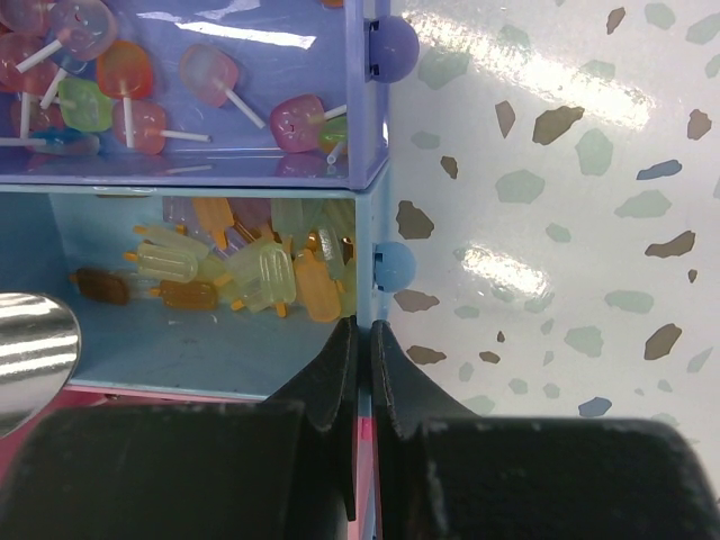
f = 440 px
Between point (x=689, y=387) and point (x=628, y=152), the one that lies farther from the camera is point (x=689, y=387).
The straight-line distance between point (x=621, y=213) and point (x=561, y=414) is 18 cm.
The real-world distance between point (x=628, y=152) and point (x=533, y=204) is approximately 4 cm.
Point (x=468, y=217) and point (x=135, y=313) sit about 16 cm from each other.
